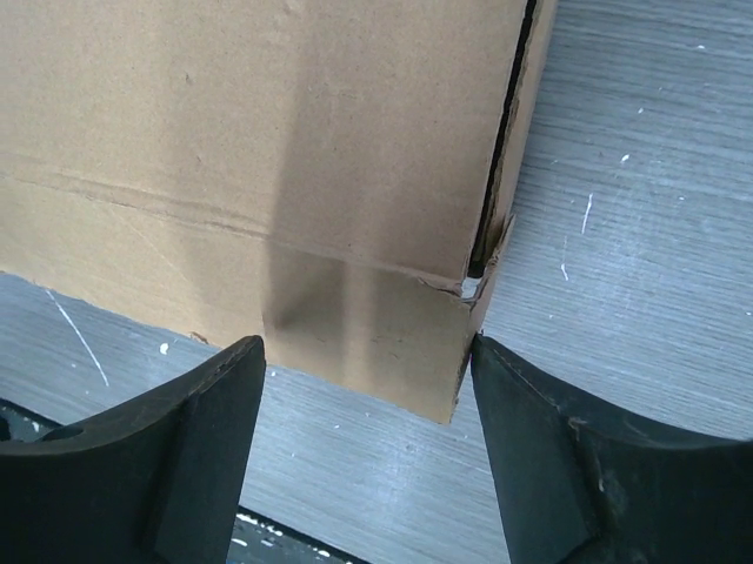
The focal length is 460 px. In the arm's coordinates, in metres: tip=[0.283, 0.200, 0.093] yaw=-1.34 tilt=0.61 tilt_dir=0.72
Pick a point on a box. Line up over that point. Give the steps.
Box: pixel (288, 170)
Going straight down, the gripper lands at: (363, 342)
Error right in the picture ~ -0.014 m
Error up in the picture ~ 0.056 m
Picture right, in the arm's axes = (cos(yaw), sin(yaw)) = (cos(-1.34), sin(-1.34)) = (0.229, -0.973)
Picture up, in the arm's axes = (-sin(yaw), cos(yaw)) = (0.973, 0.229)
Move = error right * picture right + error up * picture up = -0.014 * (0.229, -0.973) + 0.056 * (0.973, 0.229) = (0.051, 0.026) m
Goal = tip + move = (0.283, 0.200) + (0.051, 0.026) = (0.334, 0.226) m
Distance to move = sqrt(0.051**2 + 0.026**2) = 0.057 m
Lined up to begin with (within 0.02 m)? 0.057 >= 0.02, so no
